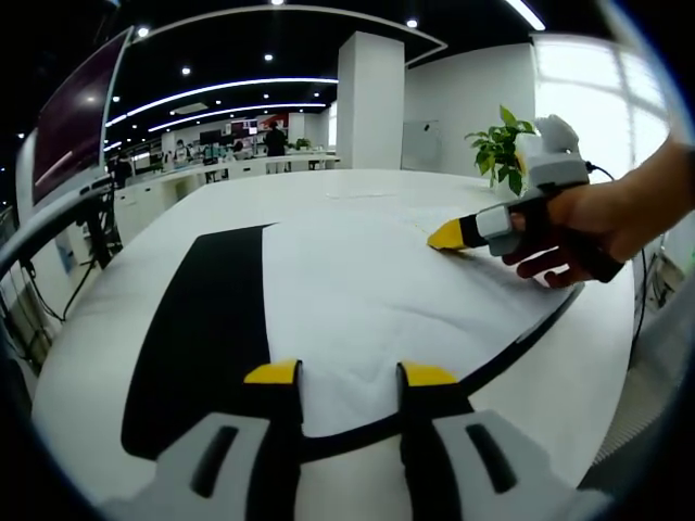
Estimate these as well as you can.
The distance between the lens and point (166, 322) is 14 centimetres.
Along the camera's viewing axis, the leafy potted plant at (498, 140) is 67 centimetres out.
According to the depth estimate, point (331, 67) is 368 centimetres from the camera.
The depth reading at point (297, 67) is 354 centimetres.
